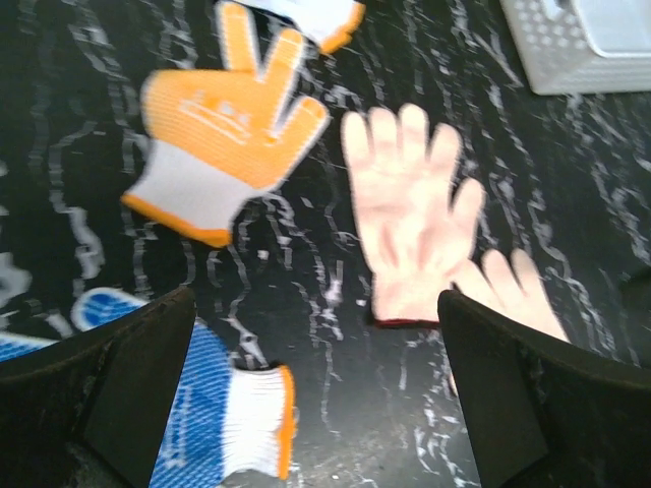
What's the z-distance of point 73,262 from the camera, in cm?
From the viewpoint of this photo, point 73,262 is 27.1 cm away.
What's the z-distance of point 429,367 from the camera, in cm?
From the viewpoint of this photo, point 429,367 is 34.1 cm away.
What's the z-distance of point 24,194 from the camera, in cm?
From the viewpoint of this photo, point 24,194 is 27.1 cm away.
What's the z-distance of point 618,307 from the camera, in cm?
From the viewpoint of this photo, point 618,307 is 43.2 cm away.
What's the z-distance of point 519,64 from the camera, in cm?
From the viewpoint of this photo, point 519,64 is 46.8 cm away.
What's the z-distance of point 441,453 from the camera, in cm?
From the viewpoint of this photo, point 441,453 is 32.7 cm away.
